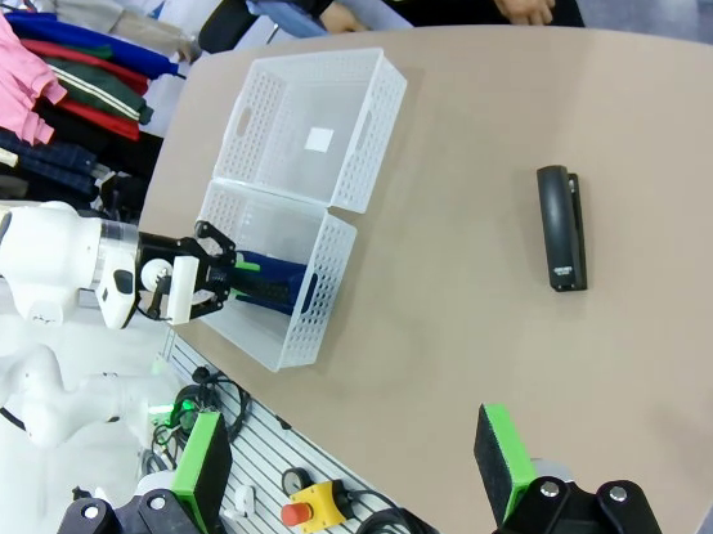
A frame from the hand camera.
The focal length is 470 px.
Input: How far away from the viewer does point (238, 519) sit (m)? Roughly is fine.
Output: Roughly 0.87 metres.
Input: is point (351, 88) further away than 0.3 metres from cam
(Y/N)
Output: Y
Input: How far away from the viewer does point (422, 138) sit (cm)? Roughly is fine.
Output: 57 centimetres or so.
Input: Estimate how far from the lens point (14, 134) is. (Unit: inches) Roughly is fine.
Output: I'd estimate 58 inches.
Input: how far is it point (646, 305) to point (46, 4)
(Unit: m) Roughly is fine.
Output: About 3.46 metres, straight-line.
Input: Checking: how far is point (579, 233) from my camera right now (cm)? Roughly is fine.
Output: Estimated at 41 centimetres.
